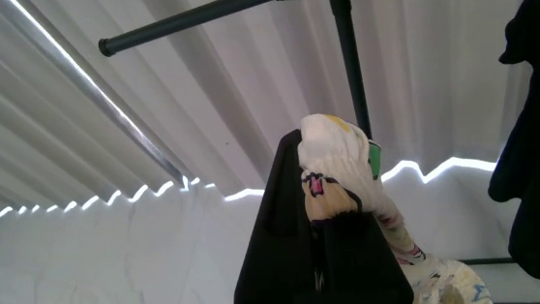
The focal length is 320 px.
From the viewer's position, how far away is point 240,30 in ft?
3.08

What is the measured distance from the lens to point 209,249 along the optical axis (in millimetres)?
1421

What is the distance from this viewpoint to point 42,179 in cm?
177.7

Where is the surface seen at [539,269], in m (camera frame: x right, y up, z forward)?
(0.608, -0.265, 0.691)

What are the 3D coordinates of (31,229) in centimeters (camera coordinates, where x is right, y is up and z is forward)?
(-142.3, -46.5, 189.3)

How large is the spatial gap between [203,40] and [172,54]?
113mm

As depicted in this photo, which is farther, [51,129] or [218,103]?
[51,129]

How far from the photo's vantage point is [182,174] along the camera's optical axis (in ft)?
5.43

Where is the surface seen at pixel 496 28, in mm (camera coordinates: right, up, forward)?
(638, 347, 855)

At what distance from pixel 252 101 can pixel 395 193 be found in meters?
0.69

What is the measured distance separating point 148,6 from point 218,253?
3.299 ft

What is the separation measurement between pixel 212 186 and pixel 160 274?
46.6 cm

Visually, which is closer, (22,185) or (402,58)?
(402,58)

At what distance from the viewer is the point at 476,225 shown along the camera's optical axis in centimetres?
110.9

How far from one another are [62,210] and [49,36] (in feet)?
3.98

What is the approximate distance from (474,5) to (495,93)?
364mm

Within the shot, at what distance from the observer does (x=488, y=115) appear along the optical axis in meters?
1.10

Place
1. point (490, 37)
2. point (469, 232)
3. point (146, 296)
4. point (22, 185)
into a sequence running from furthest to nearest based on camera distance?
point (22, 185) → point (146, 296) → point (469, 232) → point (490, 37)

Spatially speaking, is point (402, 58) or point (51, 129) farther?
point (51, 129)

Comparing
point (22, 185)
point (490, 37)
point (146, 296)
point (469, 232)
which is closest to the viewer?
point (490, 37)

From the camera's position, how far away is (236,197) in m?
1.54

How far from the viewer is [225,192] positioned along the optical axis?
1562 millimetres

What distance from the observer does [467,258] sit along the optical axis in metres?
1.06
